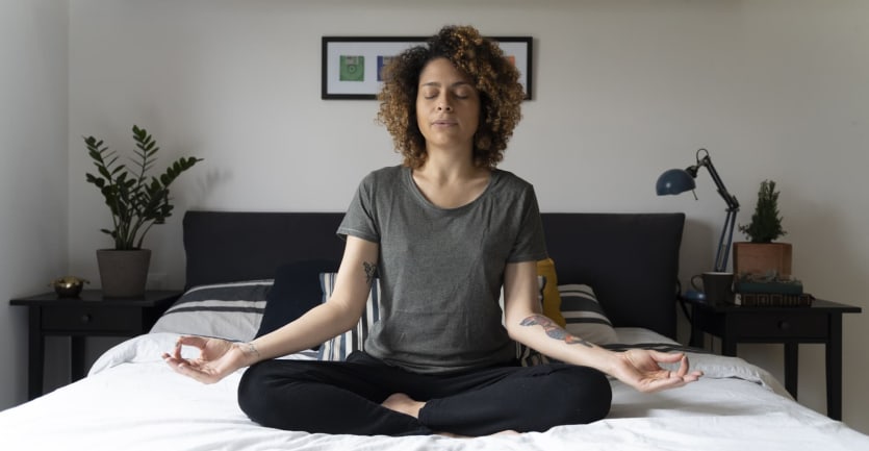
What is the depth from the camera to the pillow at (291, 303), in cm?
265.4
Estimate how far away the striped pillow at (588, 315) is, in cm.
274.2
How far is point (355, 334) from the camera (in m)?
2.31
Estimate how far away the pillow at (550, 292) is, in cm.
262.3
